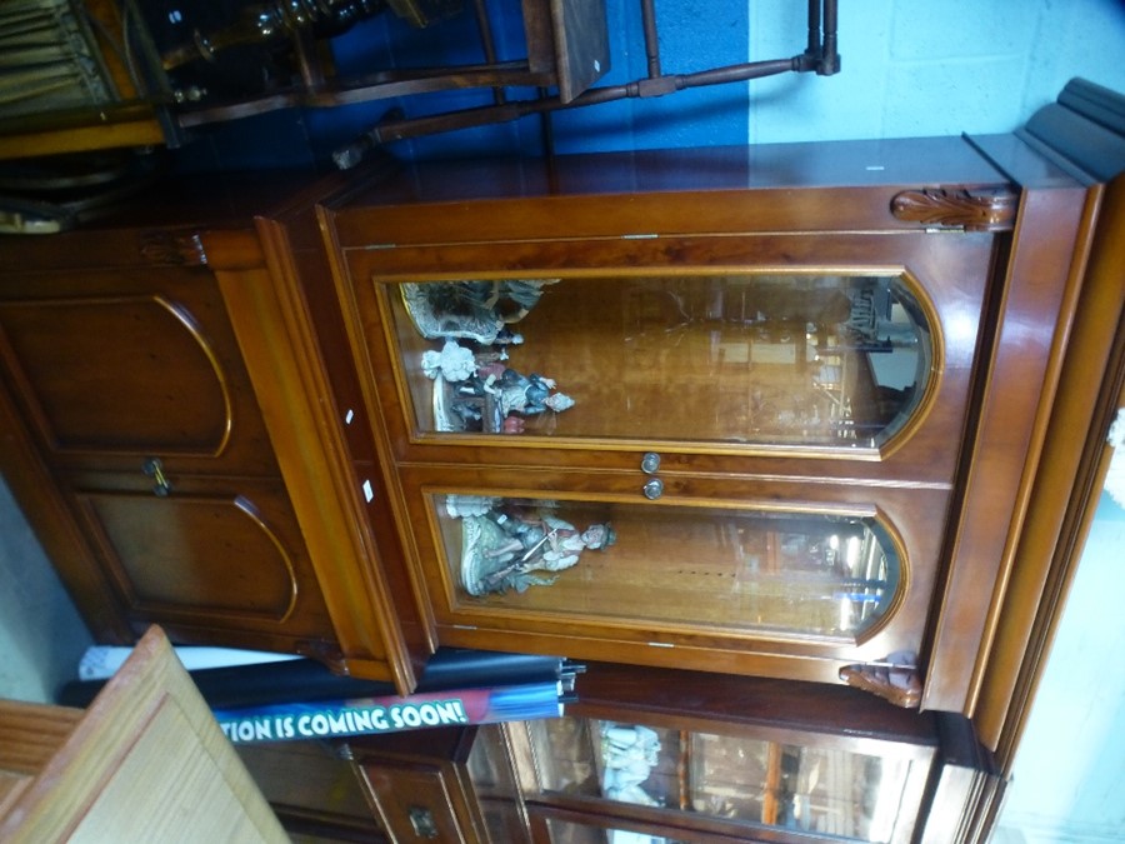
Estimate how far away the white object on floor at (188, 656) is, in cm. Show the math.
Endpoints: (81, 658), (300, 658)
Actual size ≈ 36.6 cm
Size in the image = 300 − 81 = 219 px
Focal length ≈ 730 px
Distance = focal length × actual size ÷ size in the image = 730 × 36.6 ÷ 219 = 122.0 cm
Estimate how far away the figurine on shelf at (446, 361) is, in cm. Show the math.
Endpoints: (420, 364), (477, 364)
Actual size ≈ 8.0 cm
Size in the image = 477 − 420 = 57 px
Distance = focal length × actual size ÷ size in the image = 730 × 8.0 ÷ 57 = 102.5 cm
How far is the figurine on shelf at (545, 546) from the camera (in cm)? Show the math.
Endpoints: (460, 551), (613, 544)
Actual size ≈ 23.6 cm
Size in the image = √((613 − 460)² + (551 − 544)²) = 153 px
Distance = focal length × actual size ÷ size in the image = 730 × 23.6 ÷ 153 = 112.6 cm
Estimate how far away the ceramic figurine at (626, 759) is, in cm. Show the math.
Endpoints: (630, 725), (630, 803)
Actual size ≈ 13.6 cm
Size in the image = 803 − 725 = 78 px
Distance = focal length × actual size ÷ size in the image = 730 × 13.6 ÷ 78 = 127.3 cm
